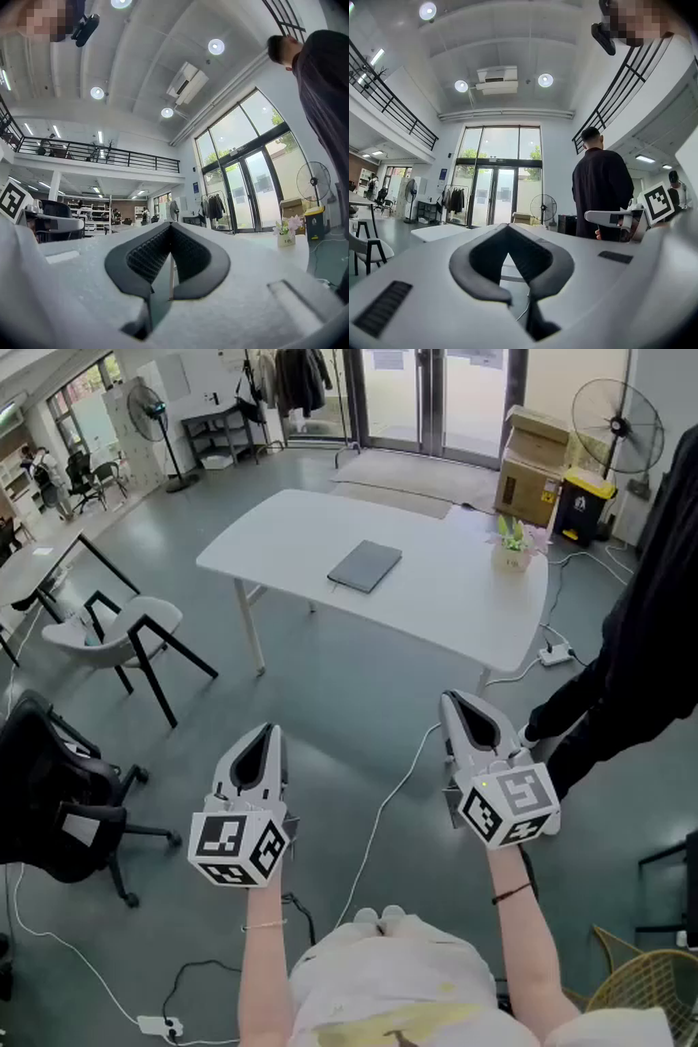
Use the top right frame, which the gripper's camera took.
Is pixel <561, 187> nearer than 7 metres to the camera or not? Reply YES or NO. YES
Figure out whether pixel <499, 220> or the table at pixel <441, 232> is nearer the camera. The table at pixel <441, 232> is the nearer one.
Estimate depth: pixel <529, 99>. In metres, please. About 4.116 metres from the camera.
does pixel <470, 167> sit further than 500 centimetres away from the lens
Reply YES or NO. NO
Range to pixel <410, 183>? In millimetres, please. Roughly 2360 millimetres.
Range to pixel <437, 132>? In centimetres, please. That's 350.4 centimetres.
